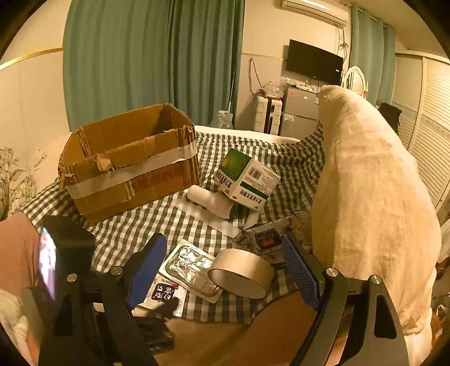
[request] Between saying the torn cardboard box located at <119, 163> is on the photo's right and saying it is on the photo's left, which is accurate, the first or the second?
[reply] The second.
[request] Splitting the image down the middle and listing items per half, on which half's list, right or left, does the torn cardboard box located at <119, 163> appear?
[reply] Left.
